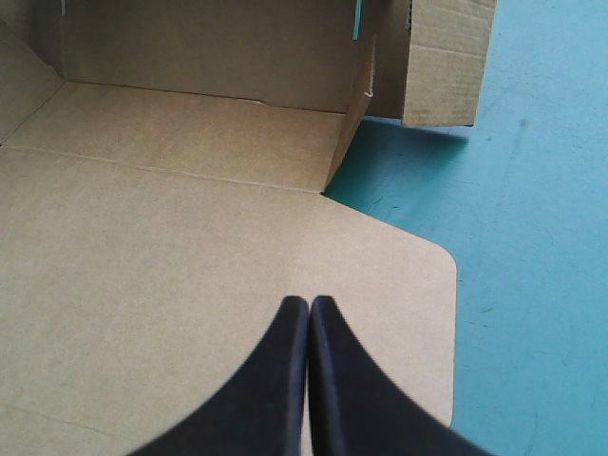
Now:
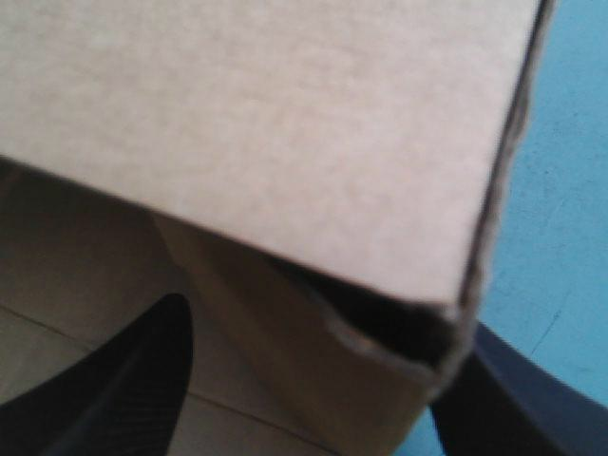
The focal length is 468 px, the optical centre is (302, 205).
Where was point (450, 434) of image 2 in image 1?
on the gripper
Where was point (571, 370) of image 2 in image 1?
[450, 165]
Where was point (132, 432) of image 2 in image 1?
on the gripper
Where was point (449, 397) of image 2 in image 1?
on the gripper
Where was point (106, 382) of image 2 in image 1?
on the gripper
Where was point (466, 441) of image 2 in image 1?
on the gripper
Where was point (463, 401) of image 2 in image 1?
on the gripper
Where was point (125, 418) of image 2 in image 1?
on the gripper
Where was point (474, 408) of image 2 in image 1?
on the gripper
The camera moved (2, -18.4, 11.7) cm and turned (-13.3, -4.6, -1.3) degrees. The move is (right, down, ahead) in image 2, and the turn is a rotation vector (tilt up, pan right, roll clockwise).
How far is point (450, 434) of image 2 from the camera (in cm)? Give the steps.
Match in image 1: it moves with the camera, so can't triangulate
Depth ~ 10.3 cm
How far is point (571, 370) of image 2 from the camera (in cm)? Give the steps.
Match in image 1: (450, 165)
Lens distortion: small
Without the rotation = (450, 165) rotated by (13.3, 4.6, 1.3) degrees = (503, 52)
Parallax in y = 52 - 370 = -318 px
Pixels from centre = 52 - 205 = -153 px
Depth = (focal length * move down - pixels from centre * move ahead) / parallax = (468 * (-18.4) - (-153) * 11.7) / (-318) = (-8611.2 - (-1790.1)) / (-318) = -6821.1 / (-318) = 21.5 cm
